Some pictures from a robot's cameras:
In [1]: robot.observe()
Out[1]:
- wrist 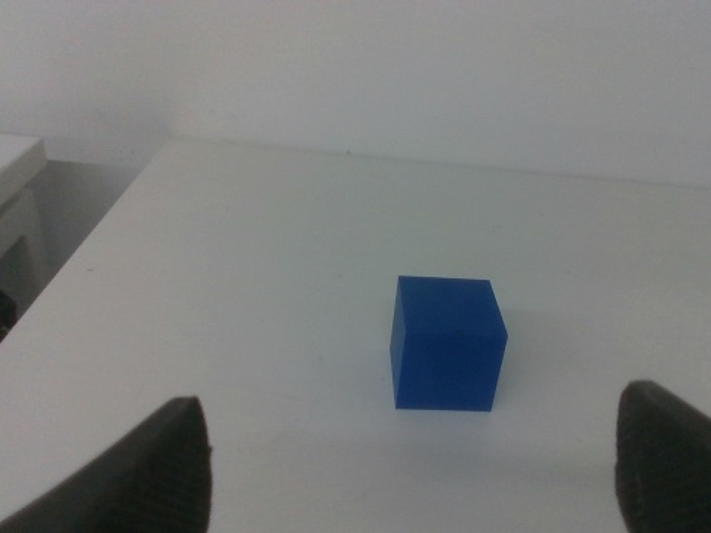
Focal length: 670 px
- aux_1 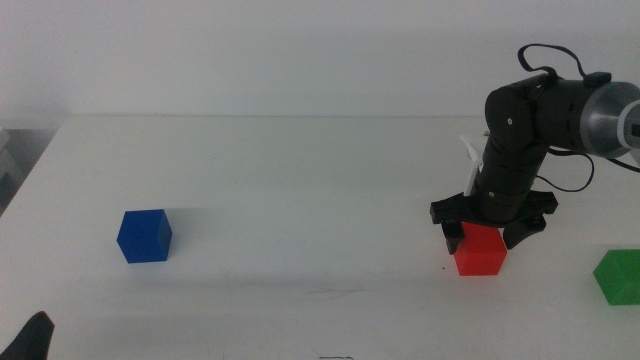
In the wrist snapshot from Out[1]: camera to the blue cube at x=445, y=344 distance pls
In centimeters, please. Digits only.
31.5

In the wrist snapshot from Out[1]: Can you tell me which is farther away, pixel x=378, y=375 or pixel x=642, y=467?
pixel x=378, y=375

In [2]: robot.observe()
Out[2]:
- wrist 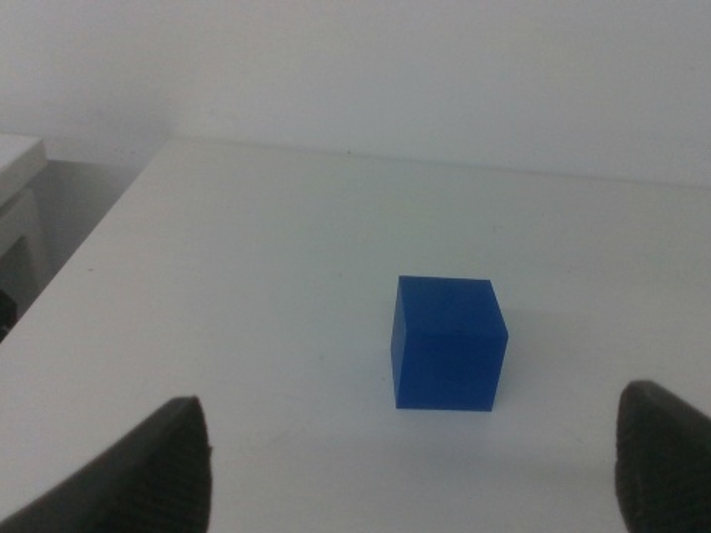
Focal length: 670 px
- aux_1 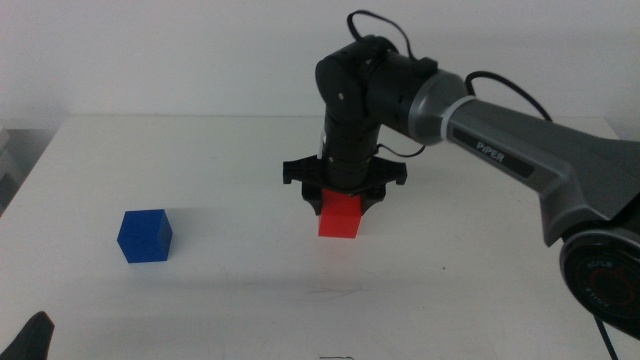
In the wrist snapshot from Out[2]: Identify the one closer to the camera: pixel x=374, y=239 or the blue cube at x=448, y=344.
blue cube at x=448, y=344

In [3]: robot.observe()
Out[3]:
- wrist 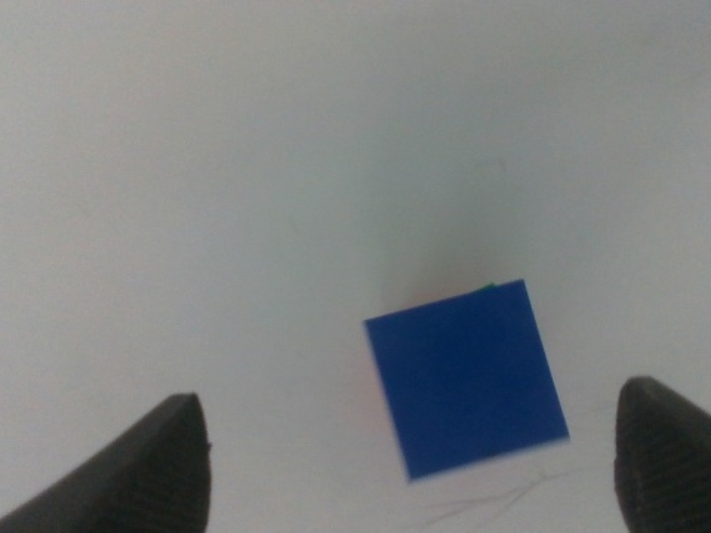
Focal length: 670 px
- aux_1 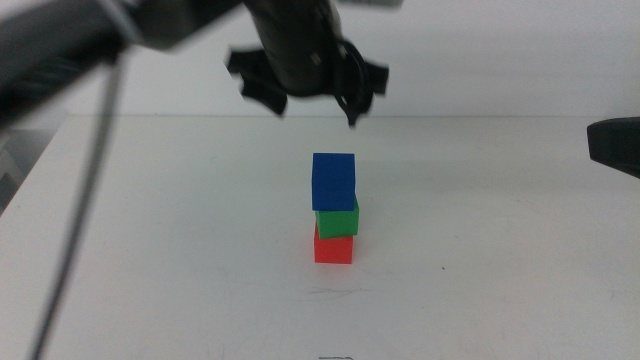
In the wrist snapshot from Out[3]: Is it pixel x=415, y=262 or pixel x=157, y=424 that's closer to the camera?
pixel x=157, y=424

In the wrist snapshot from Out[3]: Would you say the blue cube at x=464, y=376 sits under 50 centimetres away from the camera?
Yes

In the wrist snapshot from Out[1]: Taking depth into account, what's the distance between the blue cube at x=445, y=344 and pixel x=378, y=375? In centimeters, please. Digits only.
6.4

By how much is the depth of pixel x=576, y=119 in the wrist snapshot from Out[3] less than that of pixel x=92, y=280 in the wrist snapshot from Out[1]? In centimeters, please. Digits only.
9.3

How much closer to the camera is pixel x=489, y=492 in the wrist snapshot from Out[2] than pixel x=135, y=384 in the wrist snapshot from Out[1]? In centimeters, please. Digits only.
5.4

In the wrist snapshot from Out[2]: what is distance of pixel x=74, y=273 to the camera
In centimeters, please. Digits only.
44.4

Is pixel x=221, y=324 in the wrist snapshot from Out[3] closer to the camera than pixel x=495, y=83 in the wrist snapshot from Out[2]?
Yes

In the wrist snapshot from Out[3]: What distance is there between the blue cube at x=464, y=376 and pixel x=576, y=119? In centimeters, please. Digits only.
19.5

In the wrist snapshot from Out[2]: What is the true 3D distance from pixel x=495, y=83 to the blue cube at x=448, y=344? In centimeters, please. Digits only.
34.7

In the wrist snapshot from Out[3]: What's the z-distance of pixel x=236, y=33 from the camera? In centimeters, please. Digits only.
36.4

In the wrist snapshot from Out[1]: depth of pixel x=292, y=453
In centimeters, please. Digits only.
31.7

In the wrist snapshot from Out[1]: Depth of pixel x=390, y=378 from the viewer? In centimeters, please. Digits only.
36.5

